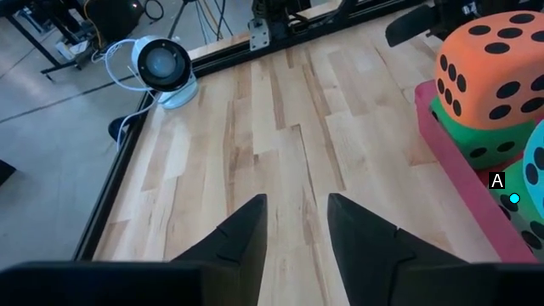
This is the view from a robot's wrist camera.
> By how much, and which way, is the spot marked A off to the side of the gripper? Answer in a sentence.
I'd say 184 millimeters to the right.
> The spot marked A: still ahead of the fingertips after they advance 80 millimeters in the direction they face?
Yes.
